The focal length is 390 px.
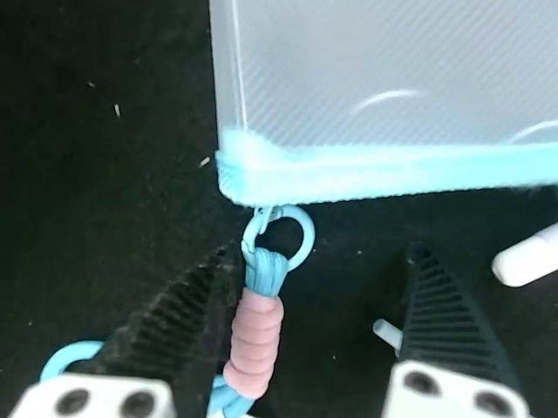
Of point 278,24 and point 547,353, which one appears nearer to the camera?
point 278,24

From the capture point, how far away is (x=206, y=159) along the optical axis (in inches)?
4.68

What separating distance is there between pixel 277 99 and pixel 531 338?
121 millimetres

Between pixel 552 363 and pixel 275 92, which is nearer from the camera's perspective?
pixel 275 92

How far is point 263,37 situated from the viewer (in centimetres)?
10.7

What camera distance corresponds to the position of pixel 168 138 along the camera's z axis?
0.383ft

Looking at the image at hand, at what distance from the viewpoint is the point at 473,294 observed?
0.133 metres

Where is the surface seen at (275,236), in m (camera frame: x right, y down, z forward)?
(0.000, 0.010, 0.127)

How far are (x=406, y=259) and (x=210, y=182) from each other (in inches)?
2.55

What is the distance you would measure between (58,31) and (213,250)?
76 millimetres

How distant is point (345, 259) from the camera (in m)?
0.129

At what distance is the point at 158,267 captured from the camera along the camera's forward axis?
0.130 metres

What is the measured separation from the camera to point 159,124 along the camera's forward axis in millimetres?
116

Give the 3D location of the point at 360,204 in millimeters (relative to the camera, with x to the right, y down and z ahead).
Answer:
(27, -1, 123)

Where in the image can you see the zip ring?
[292, 238]

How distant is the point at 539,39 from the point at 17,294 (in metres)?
0.178

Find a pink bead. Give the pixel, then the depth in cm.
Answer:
(255, 331), 12.6 cm

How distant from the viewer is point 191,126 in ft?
0.379
